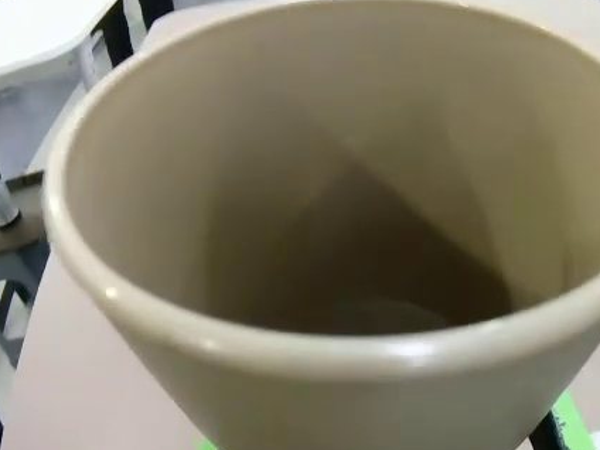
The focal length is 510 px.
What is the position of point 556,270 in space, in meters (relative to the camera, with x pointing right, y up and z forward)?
(0.048, -0.008, 0.088)

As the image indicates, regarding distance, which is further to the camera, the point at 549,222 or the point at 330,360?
the point at 549,222

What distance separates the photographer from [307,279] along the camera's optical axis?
0.418 ft

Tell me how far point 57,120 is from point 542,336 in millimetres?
2725

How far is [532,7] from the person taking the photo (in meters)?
0.524

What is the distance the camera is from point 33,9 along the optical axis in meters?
0.866

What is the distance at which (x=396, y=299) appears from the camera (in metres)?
0.136

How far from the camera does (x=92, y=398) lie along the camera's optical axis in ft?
0.700

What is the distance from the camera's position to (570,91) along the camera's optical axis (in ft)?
0.247

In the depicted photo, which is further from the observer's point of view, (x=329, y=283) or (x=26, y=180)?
(x=26, y=180)

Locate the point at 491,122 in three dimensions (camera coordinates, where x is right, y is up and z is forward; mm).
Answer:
(37, 20, 93)

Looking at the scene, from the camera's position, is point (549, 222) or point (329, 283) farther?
point (329, 283)

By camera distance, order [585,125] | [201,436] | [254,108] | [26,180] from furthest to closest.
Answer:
[26,180] → [201,436] → [254,108] → [585,125]

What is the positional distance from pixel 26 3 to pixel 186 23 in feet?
2.078

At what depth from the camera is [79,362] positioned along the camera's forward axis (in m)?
0.228

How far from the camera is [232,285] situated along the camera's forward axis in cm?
11.1

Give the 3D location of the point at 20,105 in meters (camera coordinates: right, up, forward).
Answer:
(-1.643, 0.702, 2.642)

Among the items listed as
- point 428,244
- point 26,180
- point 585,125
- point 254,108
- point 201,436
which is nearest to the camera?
point 585,125

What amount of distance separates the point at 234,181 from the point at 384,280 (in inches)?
2.02

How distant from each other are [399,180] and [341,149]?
0.049 ft

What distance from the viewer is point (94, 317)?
249 millimetres

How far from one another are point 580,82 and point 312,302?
0.085 m

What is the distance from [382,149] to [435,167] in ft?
0.039
